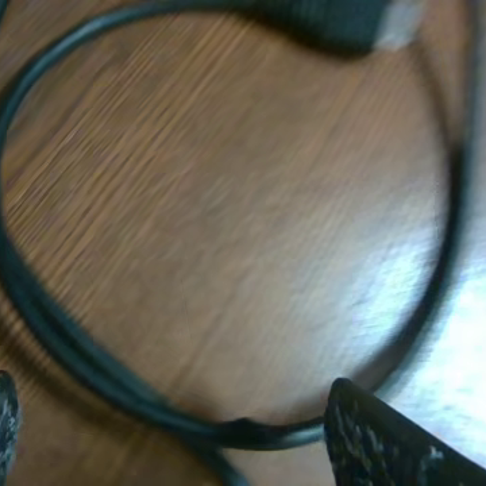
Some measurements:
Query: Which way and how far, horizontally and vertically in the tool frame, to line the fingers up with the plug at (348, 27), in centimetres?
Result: Right: 6.1 cm, up: 7.3 cm
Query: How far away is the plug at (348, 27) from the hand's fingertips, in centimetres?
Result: Around 14.1 cm
